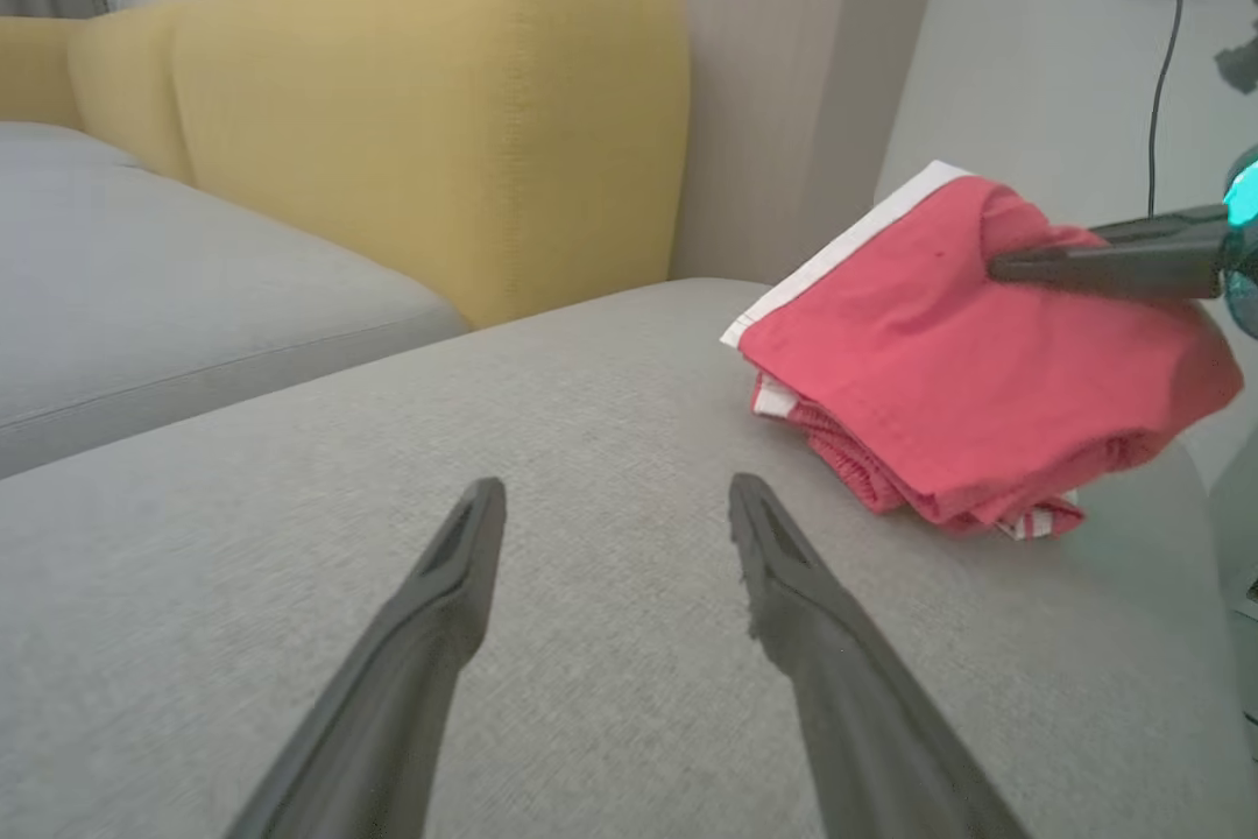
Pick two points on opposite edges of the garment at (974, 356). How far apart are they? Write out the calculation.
True size: about 15.7 cm
Edges: (862, 218), (1079, 486)
Size in pixels = sqrt((1079 - 862)^2 + (486 - 218)^2) = 345 px
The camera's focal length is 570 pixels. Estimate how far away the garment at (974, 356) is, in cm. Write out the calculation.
Distance from the camera = focal length * true size / size in pixels = 570 * 15.7 / 345 = 25.9 cm
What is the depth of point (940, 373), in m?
0.248
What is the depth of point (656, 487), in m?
0.266
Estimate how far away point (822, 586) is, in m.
0.076
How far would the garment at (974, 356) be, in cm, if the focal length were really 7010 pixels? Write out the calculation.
Distance from the camera = focal length * true size / size in pixels = 7010 * 15.7 / 345 = 319.0 cm
